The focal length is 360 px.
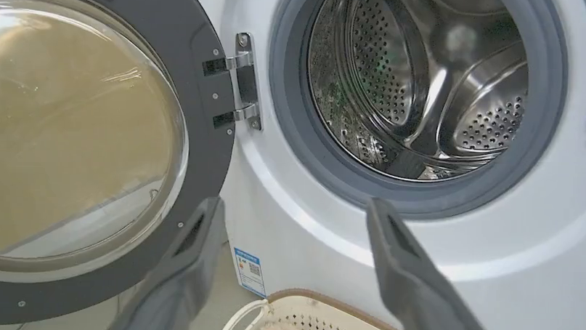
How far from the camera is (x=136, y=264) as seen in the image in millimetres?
478

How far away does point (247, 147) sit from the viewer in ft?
1.89

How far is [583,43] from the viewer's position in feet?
0.97

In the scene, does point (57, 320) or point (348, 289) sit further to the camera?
point (57, 320)

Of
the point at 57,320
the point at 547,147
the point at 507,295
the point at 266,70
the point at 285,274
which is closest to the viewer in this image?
the point at 547,147

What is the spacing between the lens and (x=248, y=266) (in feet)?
2.33

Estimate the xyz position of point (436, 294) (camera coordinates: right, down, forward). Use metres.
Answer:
(0.030, 0.027, 0.073)

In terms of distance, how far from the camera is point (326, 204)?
0.54 metres

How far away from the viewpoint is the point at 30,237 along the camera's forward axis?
36.4cm

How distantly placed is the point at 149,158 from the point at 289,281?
0.36 meters

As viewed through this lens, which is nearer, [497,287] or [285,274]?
[497,287]

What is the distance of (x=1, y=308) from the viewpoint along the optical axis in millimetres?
387

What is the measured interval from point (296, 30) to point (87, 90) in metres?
0.26

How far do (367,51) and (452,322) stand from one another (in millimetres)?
811

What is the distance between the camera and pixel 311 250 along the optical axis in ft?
1.88

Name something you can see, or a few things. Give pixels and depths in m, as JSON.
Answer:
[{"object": "door", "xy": [22, 125], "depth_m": 0.341}]

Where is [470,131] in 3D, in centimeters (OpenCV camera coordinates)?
(36.8, -6.9, 73.7)

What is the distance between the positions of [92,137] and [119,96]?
0.05 metres
